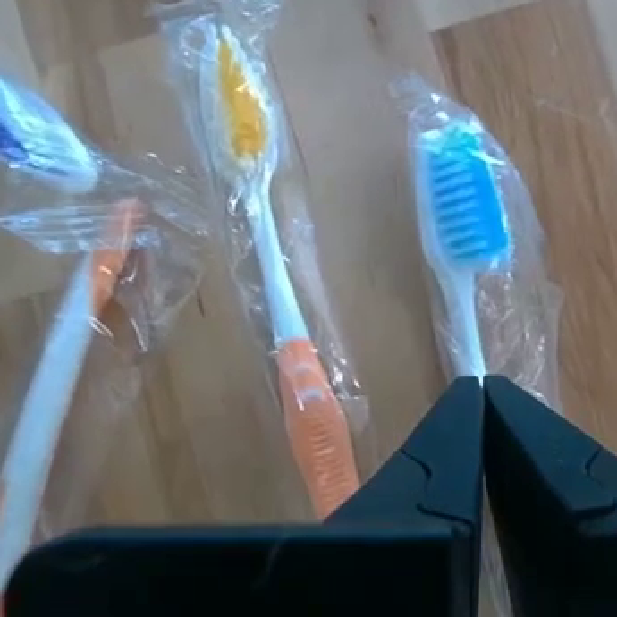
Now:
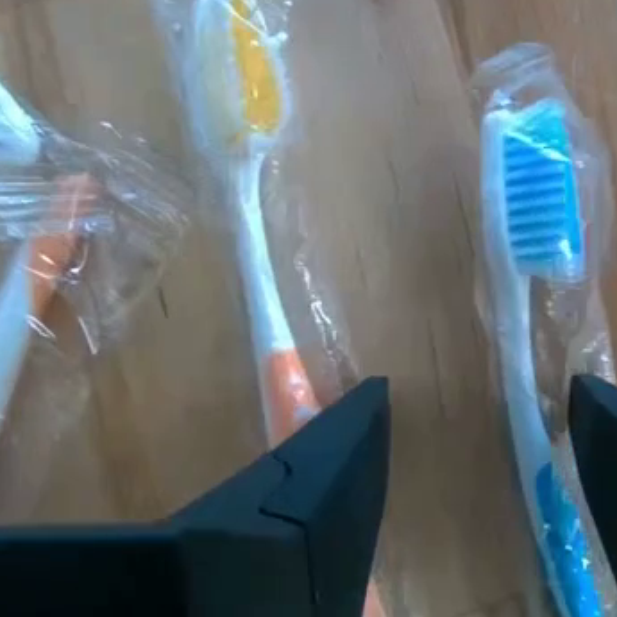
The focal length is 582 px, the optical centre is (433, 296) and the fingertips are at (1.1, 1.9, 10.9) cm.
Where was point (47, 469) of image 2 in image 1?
[107, 449]
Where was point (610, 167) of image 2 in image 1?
[586, 179]
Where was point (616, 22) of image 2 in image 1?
[589, 53]
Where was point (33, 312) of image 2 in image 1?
[94, 314]
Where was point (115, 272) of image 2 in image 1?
[161, 280]
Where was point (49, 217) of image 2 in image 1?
[108, 233]
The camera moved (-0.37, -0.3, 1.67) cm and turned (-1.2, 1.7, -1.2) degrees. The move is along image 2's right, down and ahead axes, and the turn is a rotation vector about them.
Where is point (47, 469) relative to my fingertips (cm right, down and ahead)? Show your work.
Match in image 1: (107, 449)
Lens distortion: small
With the camera's turn undone = (107, 449) rotated by (1.2, -1.7, 1.2) degrees = (83, 431)
Disparity in y = 431 - 469 = -38 px
Pixels from centre = 431 - 296 = 135 px
Depth = (focal length * move down - pixels from centre * move ahead) / disparity = (582 * (-0.3) - 135 * 1.67) / (-38) = (-174.6 - 225.45) / (-38) = -400.05 / (-38) = 10.5 cm
Right of the camera ≈ -7.1 cm
Down from the camera ≈ 3.2 cm
Offset = (right, down, depth) - fingertips = (-7.1, 3.2, 10.5) - (1.1, 1.9, 10.9) = (-8.2, 1.3, -0.4) cm
Between the fingers? no
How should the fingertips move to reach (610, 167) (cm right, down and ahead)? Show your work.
Match in image 1: (586, 179)
Lens distortion: small
With the camera's turn undone = (586, 179) rotated by (1.2, -1.7, 1.2) degrees = (571, 170)
Disparity in x = 571 - 610 = -39 px
Pixels from centre = 571 - 433 = 138 px
Depth = (focal length * move right - pixels from centre * move ahead) / disparity = (582 * (-0.37) - 138 * 1.67) / (-39) = (-215.34 - 230.46) / (-39) = -445.8 / (-39) = 11.4 cm
Right of the camera = (x - centre x) * depth / focal length = (610 - 433) * 11.4 / 582 = 3.5 cm
Down from the camera = (y - centre y) * depth / focal length = (167 - 296) * 11.4 / 582 = -2.5 cm
Offset = (right, down, depth) - fingertips = (3.5, -2.5, 11.4) - (1.1, 1.9, 10.9) = (2.4, -4.4, 0.5) cm
Between the fingers? no
